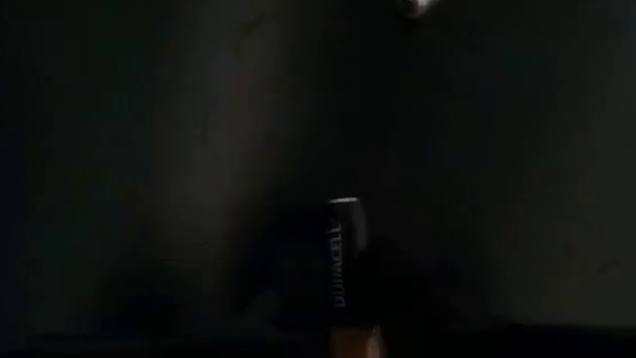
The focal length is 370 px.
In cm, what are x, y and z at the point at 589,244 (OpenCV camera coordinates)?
(7.1, 1.7, 9.7)

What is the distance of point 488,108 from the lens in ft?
0.317

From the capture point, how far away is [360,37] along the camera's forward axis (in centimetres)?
9.5

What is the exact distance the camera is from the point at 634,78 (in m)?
0.101

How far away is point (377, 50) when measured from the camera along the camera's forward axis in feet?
0.313

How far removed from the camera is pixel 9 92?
89 mm

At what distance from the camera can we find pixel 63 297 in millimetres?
87

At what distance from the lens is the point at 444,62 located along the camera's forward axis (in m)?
0.096

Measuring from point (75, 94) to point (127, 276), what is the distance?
4.7cm

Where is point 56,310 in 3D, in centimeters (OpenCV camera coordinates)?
(-6.4, 3.2, 8.6)

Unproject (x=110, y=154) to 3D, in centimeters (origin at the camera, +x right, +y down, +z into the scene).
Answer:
(-5.1, -0.6, 9.0)

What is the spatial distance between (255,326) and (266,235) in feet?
0.108

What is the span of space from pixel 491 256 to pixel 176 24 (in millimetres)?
98

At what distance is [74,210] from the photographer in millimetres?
88

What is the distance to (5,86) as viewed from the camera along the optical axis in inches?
3.49

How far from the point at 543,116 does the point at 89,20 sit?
11.9 centimetres

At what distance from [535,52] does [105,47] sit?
0.362 ft

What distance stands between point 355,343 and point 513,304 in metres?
0.042
